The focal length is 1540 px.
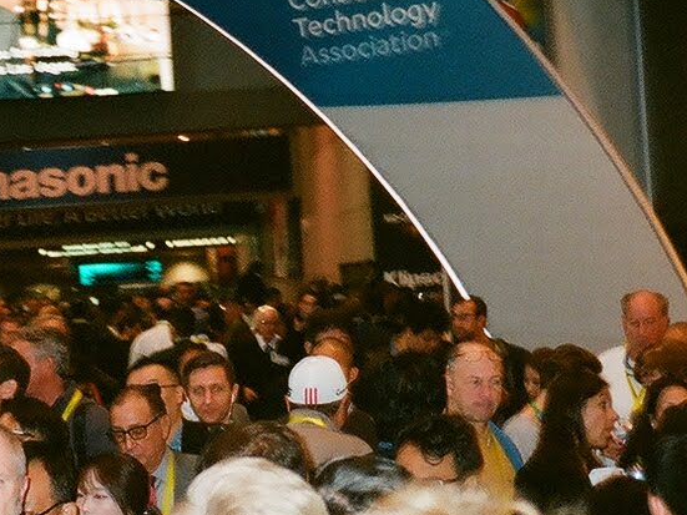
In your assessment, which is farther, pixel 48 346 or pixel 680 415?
pixel 48 346

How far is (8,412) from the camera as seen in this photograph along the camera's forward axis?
5.95 metres

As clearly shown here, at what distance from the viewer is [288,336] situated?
13663mm

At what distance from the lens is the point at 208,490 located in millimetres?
2598

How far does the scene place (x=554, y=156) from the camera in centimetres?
1025

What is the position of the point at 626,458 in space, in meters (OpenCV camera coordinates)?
(1.05, 0.74, 5.81)

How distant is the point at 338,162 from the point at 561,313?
15149mm

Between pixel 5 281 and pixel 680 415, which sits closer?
pixel 680 415

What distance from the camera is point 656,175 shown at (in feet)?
50.3

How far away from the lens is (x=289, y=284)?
27.9 meters

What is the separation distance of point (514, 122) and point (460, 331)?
147cm

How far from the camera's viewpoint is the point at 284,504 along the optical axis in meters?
2.53

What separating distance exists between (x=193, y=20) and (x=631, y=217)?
12.5 meters

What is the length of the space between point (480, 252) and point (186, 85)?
12.1m

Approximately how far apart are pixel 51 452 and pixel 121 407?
42.0 inches

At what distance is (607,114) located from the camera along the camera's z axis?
1537 cm

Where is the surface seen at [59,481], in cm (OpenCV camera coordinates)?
(-95, 75, 511)

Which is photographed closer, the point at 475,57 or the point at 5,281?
the point at 475,57

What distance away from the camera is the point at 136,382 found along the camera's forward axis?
22.1 feet

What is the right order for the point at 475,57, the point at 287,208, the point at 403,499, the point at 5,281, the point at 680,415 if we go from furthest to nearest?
the point at 5,281 → the point at 287,208 → the point at 475,57 → the point at 680,415 → the point at 403,499

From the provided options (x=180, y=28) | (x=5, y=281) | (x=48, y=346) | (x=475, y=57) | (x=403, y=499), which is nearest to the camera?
(x=403, y=499)

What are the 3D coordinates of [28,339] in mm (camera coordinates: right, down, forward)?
(-1726, 451, 8325)

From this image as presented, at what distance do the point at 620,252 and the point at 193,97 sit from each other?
495 inches
